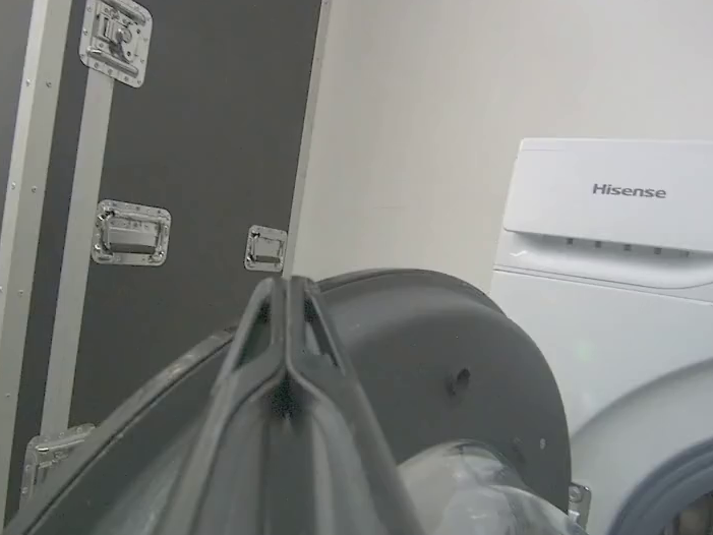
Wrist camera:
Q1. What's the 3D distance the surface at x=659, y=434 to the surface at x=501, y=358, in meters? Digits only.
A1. 0.238

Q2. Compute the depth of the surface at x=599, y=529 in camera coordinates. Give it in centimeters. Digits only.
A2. 45.3

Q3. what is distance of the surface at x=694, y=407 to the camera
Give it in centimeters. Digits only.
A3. 42.2

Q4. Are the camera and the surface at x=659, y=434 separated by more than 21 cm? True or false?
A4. true

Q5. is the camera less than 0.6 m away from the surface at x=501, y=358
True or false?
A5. true

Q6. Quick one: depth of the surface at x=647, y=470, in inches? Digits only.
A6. 17.5

